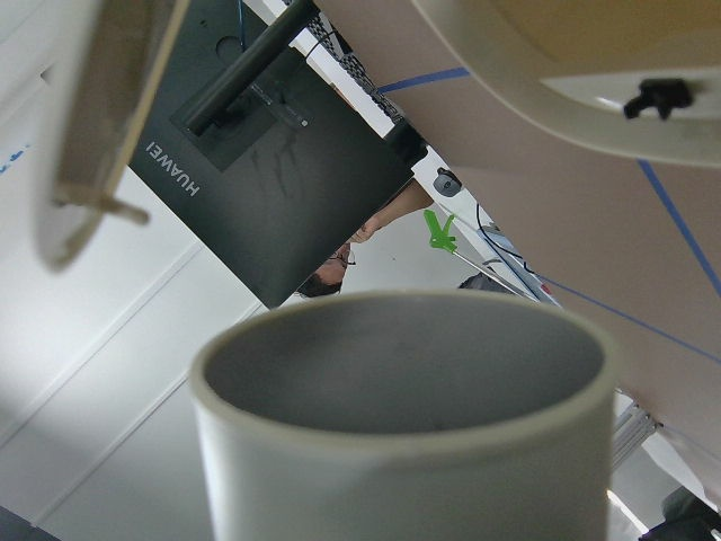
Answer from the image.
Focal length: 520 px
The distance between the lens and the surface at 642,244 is 493 mm.
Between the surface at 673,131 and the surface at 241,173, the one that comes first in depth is the surface at 673,131.
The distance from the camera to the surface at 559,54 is 158 mm.
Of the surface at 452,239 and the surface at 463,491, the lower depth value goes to the surface at 463,491.
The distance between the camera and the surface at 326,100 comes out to 823 mm.
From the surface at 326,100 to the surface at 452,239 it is 721 mm.
